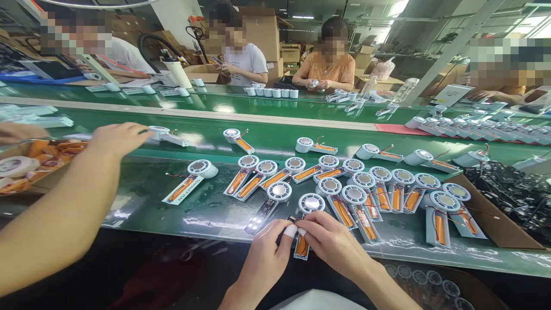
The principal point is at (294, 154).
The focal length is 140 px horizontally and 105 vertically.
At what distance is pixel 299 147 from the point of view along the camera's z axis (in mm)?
498

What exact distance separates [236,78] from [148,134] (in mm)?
1220

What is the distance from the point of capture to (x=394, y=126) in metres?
0.706

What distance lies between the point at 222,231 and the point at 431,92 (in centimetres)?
173.1

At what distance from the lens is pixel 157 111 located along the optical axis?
73.9 centimetres

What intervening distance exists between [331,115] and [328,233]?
1.439 m

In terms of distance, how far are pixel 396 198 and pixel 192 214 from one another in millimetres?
513

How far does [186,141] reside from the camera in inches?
20.48

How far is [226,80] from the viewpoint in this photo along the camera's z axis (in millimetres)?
1373

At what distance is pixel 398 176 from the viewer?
37.7 cm

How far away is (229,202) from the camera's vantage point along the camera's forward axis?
0.356 meters

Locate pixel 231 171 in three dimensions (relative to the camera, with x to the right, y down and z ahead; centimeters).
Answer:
(-19.9, 7.2, 43.3)

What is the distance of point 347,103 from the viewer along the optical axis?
0.873 meters

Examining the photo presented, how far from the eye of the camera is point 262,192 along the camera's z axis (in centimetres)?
37.9

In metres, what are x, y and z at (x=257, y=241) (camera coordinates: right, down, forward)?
(-0.058, 0.185, 0.221)

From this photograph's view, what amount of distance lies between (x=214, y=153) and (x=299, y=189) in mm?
392

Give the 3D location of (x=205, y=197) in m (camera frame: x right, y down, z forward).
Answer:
(-0.237, 0.150, 0.363)

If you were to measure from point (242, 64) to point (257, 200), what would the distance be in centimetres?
144.3
